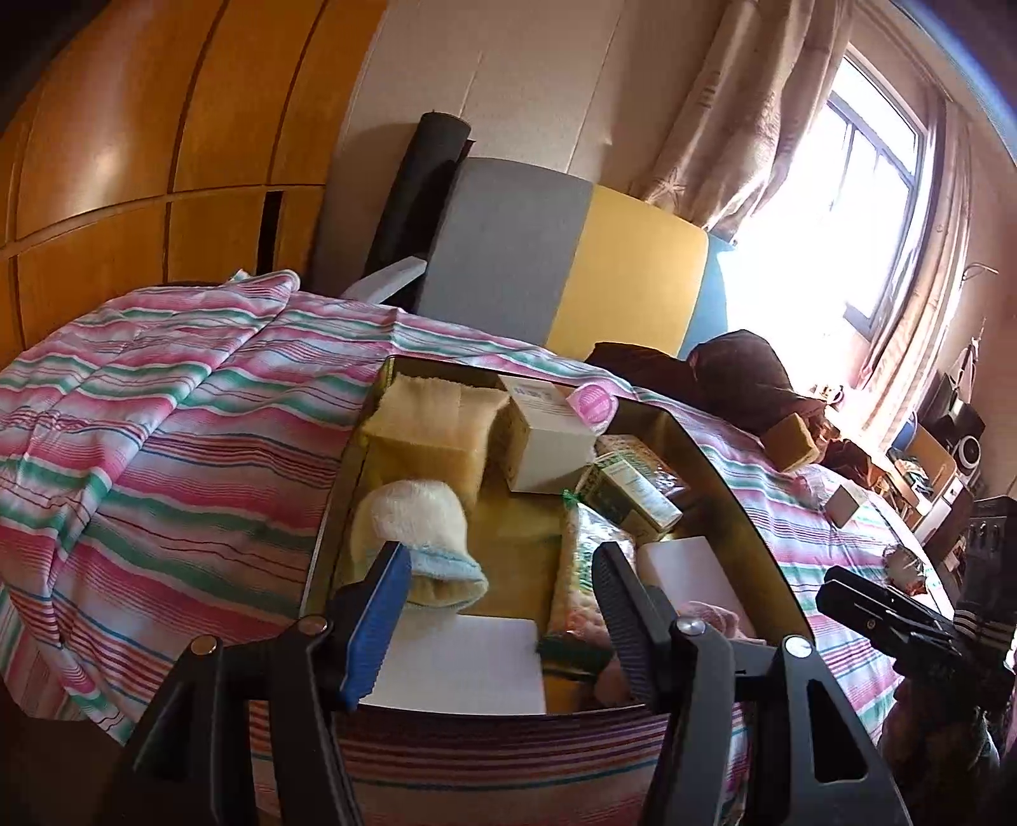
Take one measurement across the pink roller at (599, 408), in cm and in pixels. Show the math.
Real size ≈ 3.6 cm
Edges: (581, 386), (610, 422)
Size in the image = √((610 - 581)² + (422 - 386)²) = 46 px
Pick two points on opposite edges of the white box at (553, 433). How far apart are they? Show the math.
Real size ≈ 5.6 cm
Edges: (510, 435), (593, 432)
Size in the image = √((593 - 510)² + (435 - 432)²) = 83 px
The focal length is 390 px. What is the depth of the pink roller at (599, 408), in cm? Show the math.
Distance = focal length · real size / size in the image = 390 · 3.6 / 46 = 30.5 cm
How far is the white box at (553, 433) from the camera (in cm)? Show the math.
Distance = focal length · real size / size in the image = 390 · 5.6 / 83 = 26.3 cm
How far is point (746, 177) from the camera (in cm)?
81.5
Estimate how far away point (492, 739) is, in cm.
14.0
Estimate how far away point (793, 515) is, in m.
0.40
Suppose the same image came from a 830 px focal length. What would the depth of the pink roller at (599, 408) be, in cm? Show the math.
Distance = focal length · real size / size in the image = 830 · 3.6 / 46 = 65.0 cm
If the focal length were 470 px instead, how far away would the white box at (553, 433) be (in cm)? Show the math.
Distance = focal length · real size / size in the image = 470 · 5.6 / 83 = 31.7 cm
